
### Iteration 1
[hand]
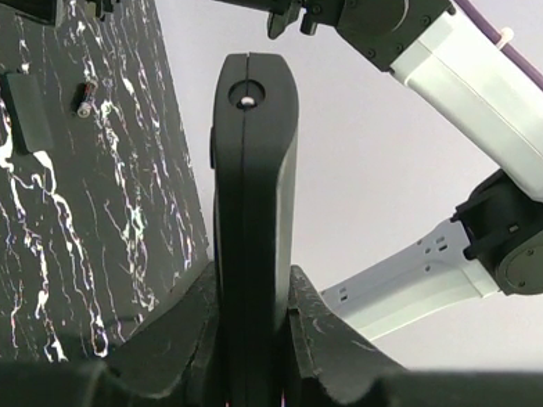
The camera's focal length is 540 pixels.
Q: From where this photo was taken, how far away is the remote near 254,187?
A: 3.1 inches.
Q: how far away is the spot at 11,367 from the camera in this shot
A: 1.3 inches.
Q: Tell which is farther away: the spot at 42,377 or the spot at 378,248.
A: The spot at 378,248.
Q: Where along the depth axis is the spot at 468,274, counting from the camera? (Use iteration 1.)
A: 18.0 inches.

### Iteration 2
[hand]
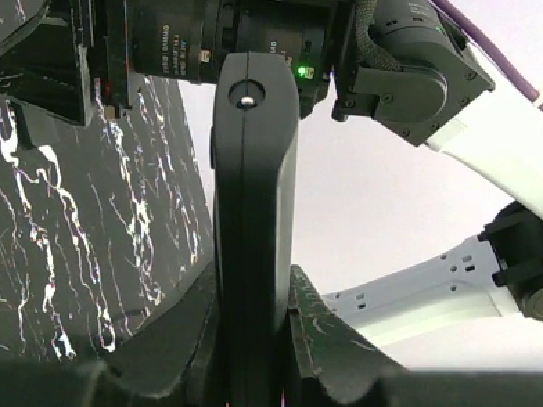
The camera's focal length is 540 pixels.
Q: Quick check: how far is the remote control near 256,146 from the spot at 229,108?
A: 0.3 inches.
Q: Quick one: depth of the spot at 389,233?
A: 33.7 inches.

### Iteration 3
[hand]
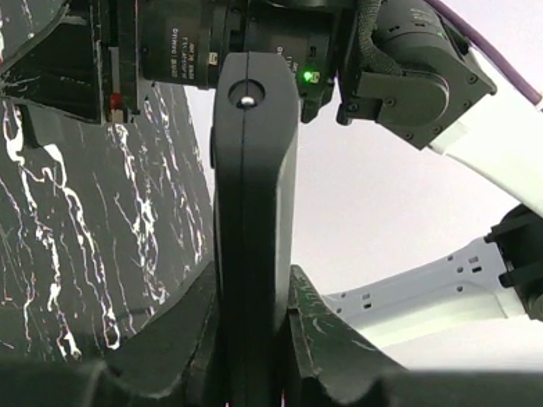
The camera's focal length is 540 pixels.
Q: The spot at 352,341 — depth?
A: 3.6 inches.
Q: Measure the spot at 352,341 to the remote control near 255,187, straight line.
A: 1.3 inches.
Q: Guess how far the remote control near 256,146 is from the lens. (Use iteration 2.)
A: 3.1 inches.
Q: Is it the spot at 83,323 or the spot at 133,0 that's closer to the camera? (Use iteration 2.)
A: The spot at 133,0.
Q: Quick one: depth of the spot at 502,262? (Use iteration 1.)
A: 16.9 inches.
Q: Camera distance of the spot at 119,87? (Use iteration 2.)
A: 11.9 inches.
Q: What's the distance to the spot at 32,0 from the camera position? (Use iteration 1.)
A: 12.3 inches.
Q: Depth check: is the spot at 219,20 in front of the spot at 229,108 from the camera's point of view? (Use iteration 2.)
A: No.
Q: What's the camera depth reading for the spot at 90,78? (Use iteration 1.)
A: 19.8 inches.
